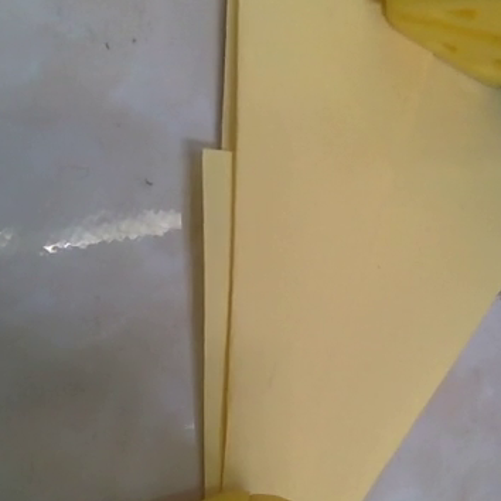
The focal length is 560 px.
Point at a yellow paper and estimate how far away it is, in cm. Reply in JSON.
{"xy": [391, 173], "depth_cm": 11.0}
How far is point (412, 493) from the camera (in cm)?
12.3
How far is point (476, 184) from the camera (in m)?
0.126
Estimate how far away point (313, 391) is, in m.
0.103
